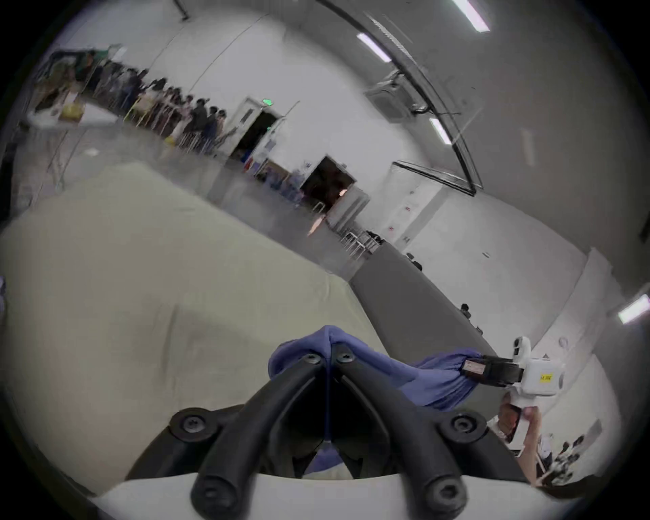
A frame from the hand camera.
Need the closer of pixel (x=197, y=141) and pixel (x=186, y=326) to the camera. Format: JSON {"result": "pixel (x=186, y=326)"}
Pixel (x=455, y=329) and pixel (x=472, y=215): which is further from the camera? Format: JSON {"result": "pixel (x=472, y=215)"}
Give the depth of pixel (x=268, y=378) relative to the camera. (Unit: meters) Format: JSON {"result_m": 0.516}
How far is pixel (x=248, y=358) from me, looking through this camera, in meters? Format: JSON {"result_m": 0.529}
the depth at pixel (x=266, y=303), in meters? Format: JSON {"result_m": 0.806}
Estimate the true distance between pixel (x=472, y=215) and pixel (x=186, y=326). (Unit: meters) Format: JSON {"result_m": 8.409}
how far apart pixel (x=455, y=329) and pixel (x=248, y=358)
(Unit: meters) Format: JSON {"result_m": 1.023}
